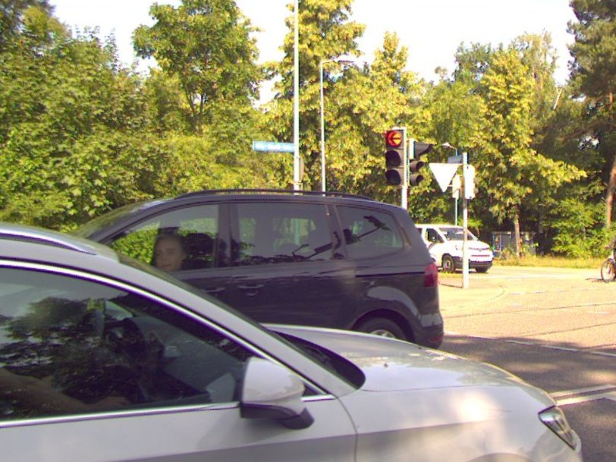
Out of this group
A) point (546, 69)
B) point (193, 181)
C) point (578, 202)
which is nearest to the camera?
point (193, 181)

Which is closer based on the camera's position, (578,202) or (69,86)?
(69,86)

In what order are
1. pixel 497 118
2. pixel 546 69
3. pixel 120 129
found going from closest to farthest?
1. pixel 120 129
2. pixel 497 118
3. pixel 546 69

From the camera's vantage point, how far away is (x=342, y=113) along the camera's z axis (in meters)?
30.5

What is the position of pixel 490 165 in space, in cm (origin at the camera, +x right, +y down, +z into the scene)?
(959, -335, 3861)

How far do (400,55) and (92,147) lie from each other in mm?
34141

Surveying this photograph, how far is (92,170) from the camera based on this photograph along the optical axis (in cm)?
1648

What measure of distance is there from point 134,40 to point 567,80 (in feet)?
81.0

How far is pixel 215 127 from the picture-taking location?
22972 mm

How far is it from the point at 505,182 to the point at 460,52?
77.7ft

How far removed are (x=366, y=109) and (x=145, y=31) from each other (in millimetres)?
9337

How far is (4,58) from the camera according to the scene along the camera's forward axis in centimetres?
1756

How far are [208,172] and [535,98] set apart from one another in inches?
1257

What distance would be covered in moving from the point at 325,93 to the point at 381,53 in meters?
17.9

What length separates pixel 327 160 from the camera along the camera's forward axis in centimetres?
2911

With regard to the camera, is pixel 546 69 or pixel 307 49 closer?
pixel 307 49

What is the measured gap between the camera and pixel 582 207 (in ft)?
136

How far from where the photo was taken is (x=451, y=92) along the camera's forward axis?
5117 cm

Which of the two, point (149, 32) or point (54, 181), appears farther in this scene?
point (149, 32)

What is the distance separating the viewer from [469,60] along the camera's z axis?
5824cm

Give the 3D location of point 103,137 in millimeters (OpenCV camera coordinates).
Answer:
(-4308, -1914, 16004)

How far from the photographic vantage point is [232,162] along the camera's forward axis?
25.7 metres

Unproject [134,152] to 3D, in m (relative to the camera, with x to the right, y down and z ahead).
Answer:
(-3.95, -1.74, 17.28)
